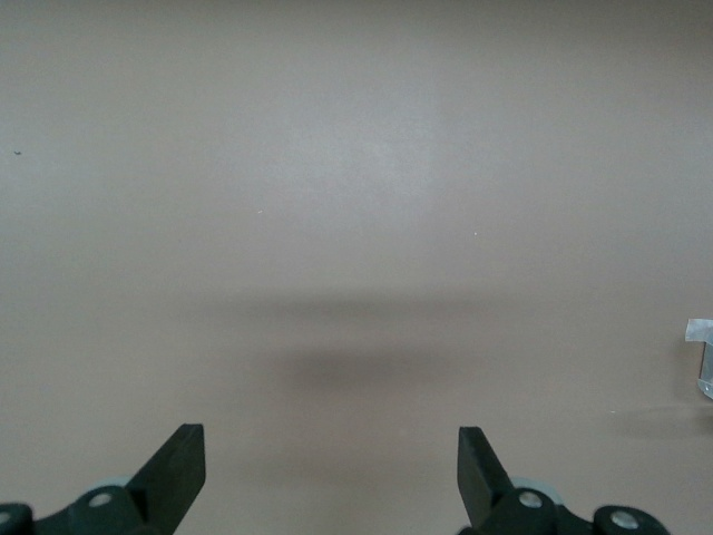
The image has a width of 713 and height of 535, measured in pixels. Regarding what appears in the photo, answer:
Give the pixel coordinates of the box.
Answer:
[707, 359]

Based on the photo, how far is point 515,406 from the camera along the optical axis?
57.9 cm

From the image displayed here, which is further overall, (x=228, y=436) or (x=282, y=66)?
(x=228, y=436)

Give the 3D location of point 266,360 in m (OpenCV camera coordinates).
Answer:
(-0.124, 0.117, 0.574)

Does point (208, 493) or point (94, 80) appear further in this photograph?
point (208, 493)

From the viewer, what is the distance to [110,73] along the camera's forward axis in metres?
0.53

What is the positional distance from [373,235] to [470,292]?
0.479 ft

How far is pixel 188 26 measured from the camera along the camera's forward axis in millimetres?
523

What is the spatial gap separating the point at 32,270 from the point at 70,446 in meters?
0.25

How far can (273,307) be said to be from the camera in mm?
565

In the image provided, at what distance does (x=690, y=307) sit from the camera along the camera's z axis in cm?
56.1

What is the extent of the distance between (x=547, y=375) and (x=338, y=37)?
509mm

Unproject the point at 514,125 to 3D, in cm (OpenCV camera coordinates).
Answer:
(19.2, -18.3, 53.5)

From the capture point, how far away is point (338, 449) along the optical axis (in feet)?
1.93

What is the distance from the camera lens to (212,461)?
591mm

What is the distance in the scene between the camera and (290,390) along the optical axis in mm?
579

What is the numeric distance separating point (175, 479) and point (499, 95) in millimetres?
541
